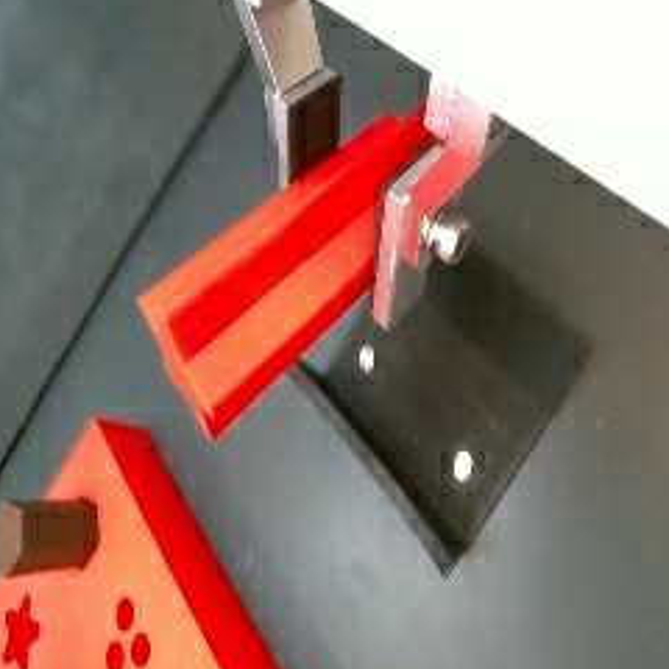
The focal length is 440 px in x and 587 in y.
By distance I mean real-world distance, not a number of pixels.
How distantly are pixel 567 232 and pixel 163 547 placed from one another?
0.286 meters

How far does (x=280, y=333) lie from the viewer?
0.386 ft

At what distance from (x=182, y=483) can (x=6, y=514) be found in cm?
11.1

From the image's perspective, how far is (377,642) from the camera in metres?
0.256

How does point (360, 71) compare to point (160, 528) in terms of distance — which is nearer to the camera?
point (160, 528)

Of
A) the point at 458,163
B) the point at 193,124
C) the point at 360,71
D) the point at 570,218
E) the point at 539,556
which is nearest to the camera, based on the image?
the point at 458,163

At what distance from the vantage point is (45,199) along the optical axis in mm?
360

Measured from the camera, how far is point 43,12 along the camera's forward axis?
1.088 feet

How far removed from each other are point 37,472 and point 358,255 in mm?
390

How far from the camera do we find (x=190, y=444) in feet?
1.081

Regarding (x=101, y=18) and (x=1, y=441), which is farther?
(x=1, y=441)

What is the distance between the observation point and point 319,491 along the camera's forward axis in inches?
11.28

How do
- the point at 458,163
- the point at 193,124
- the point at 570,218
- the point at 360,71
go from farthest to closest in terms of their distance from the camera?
the point at 193,124, the point at 360,71, the point at 570,218, the point at 458,163

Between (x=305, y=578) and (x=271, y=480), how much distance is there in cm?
5.3

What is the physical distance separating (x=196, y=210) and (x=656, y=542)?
1.166ft

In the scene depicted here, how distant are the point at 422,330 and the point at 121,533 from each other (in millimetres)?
217

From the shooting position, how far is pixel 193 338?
0.110 meters

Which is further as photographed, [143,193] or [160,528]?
[143,193]

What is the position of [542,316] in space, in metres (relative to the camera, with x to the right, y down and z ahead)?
(0.116, -0.008, 0.248)

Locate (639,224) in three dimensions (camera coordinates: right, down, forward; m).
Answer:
(0.172, -0.047, 0.250)

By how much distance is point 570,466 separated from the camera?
0.239 meters

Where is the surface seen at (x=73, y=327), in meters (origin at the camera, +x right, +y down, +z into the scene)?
(-0.238, -0.005, 0.388)

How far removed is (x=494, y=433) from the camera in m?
0.249
